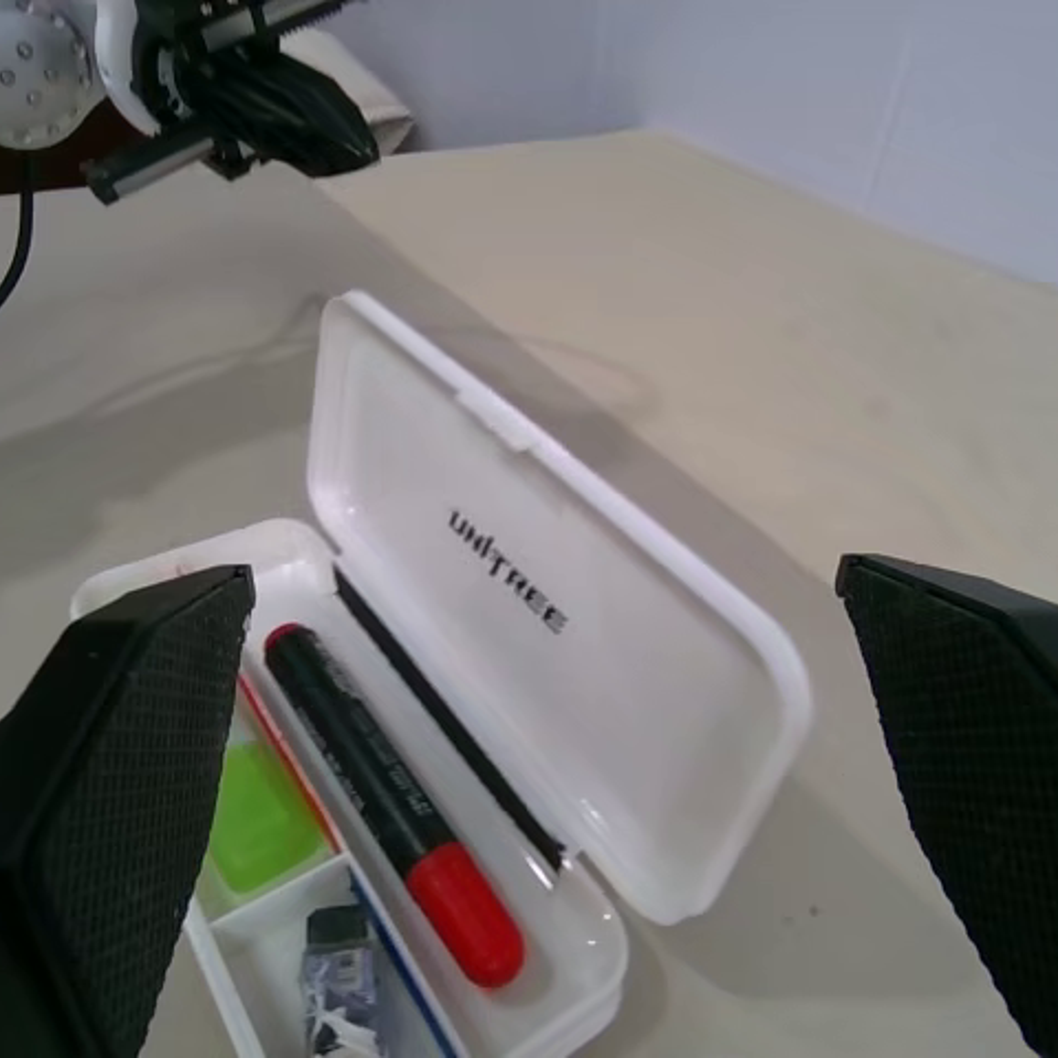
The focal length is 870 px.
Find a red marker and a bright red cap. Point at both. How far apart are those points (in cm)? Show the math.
Red marker: pixel (439, 871), depth: about 23.1 cm
Bright red cap: pixel (463, 909), depth: about 22.5 cm
Offset across the image: about 1.0 cm
Depth offset = 23.1 - 22.5 = 0.6 cm
Straight-line distance = sqrt(offset across the image^2 + depth offset^2) = sqrt(1.0^2 + 0.6^2) = 1.2 cm
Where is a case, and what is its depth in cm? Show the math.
Pixel: (631, 693)
Edge pixels: (203, 970), (614, 492)
Size in the image = sqrt((614 - 203)^2 + (970 - 492)^2) = 630 px
True size: about 15.9 cm
Distance from the camera = focal length * true size / size in the image = 870 * 15.9 / 630 = 22.0 cm
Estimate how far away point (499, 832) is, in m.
0.259
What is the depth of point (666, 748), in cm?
22.1
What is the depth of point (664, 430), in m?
0.468
